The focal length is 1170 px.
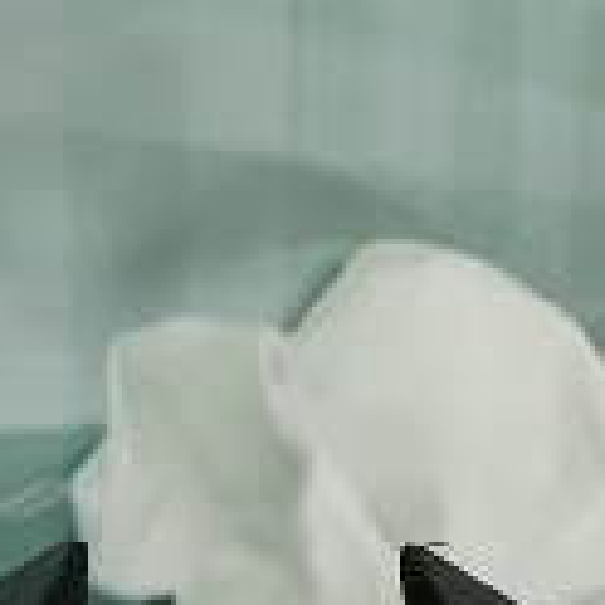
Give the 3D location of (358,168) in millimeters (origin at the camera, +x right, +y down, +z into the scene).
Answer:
(17, -41, 368)

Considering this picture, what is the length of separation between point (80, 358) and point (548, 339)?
21.1 centimetres

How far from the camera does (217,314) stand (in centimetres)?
32.9

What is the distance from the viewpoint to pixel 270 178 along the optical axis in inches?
13.42

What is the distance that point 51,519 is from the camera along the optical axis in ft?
0.959

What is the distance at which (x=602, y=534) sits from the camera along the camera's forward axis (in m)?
0.484

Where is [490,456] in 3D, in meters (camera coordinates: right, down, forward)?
(0.068, 0.056, 0.425)

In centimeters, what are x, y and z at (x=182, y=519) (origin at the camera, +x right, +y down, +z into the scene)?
(-3.3, 6.0, 32.2)

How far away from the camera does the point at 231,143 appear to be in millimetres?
330

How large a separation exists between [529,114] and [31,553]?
245 mm

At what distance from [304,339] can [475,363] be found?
8.6 cm

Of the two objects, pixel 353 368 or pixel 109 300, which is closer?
pixel 109 300

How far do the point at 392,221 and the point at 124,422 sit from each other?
0.121 meters

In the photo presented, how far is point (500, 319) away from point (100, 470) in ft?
0.584

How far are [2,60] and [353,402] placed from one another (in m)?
0.155

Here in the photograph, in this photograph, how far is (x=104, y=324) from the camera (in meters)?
0.302

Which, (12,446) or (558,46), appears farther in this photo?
(558,46)

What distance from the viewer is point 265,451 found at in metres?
0.338

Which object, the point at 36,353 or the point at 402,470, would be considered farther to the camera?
the point at 402,470

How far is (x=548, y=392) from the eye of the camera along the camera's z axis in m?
0.449

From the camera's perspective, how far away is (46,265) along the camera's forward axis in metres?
0.288
